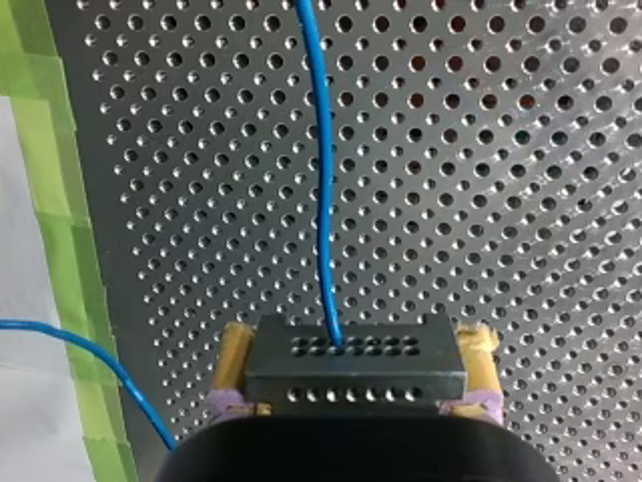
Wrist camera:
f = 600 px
- For this image, determine the depth of the dark connector block @ (354,364).
- ~113 millimetres
- Which is the far one, the spot at pixel (560,378) or the spot at pixel (596,183)?
- The spot at pixel (560,378)
- How much distance separates the camera from the spot at pixel (488,87)?
- ~330 millimetres
- Taking depth into account, what's the distance between the spot at pixel (488,87) and the dark connector block @ (354,364)?
- ~257 millimetres
- distance camera the spot at pixel (153,456)
- ~535 millimetres
- Along the viewing direction, how far away is the spot at pixel (528,101)?
- ~332 millimetres
